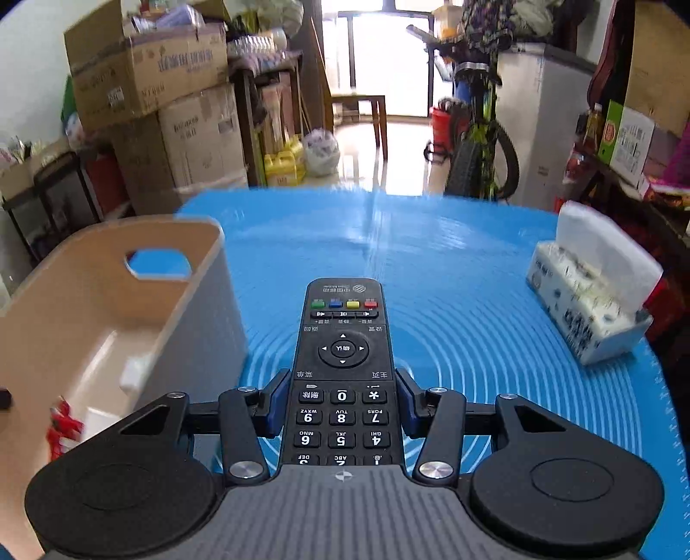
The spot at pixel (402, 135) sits 228.0 cm from the camera.
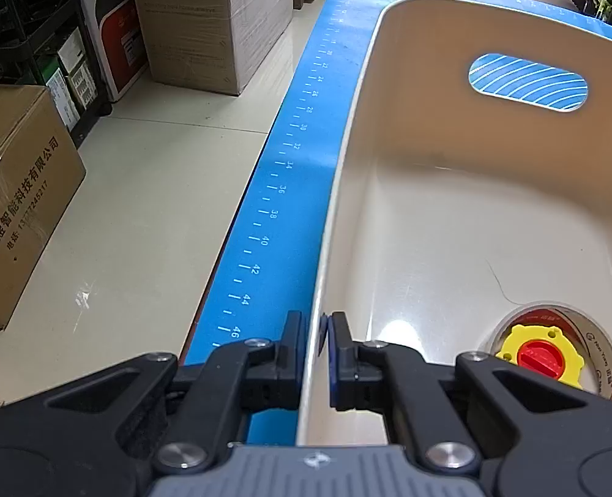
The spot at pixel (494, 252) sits 26.0 cm from the camera.
